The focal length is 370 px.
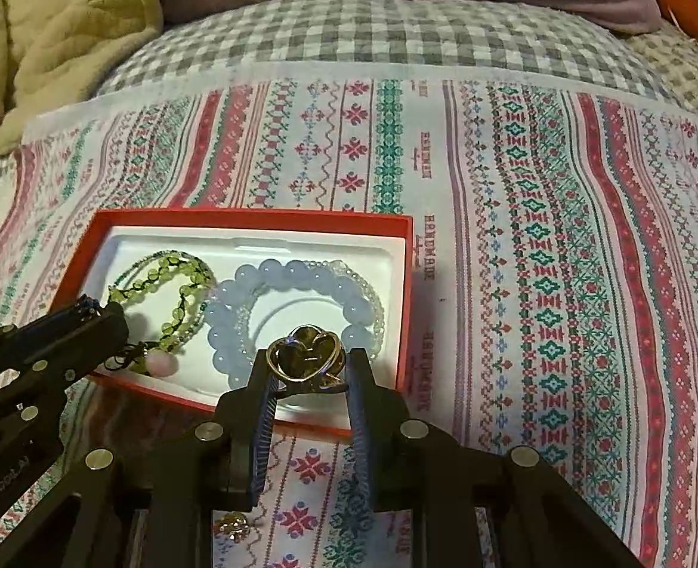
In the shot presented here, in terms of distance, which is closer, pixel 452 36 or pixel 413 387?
pixel 413 387

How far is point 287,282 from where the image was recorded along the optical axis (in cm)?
16.9

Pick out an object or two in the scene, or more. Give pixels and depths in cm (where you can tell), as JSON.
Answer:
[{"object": "grey checked sheet", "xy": [373, 31], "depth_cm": 29.5}, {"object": "thinner clear bead strand", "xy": [373, 300]}]

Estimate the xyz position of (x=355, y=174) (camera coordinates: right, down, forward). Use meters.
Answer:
(0.005, -0.074, 0.241)

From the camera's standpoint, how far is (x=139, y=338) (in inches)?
6.34

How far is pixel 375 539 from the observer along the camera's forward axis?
14.0 cm

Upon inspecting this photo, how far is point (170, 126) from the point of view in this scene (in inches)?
10.76

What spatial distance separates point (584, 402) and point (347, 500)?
12.9 centimetres

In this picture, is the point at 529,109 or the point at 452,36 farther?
the point at 452,36

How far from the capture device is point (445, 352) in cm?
18.4

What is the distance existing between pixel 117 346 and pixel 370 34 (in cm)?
33.1

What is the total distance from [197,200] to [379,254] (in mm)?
147

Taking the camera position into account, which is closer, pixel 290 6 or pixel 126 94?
pixel 126 94

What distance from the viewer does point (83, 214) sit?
25.3 centimetres

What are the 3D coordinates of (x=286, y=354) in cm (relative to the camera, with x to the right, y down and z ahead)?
(-2.1, 2.4, 12.0)

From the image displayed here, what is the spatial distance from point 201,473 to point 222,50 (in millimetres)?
385

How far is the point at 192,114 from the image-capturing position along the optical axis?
274 millimetres

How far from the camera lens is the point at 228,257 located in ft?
0.590
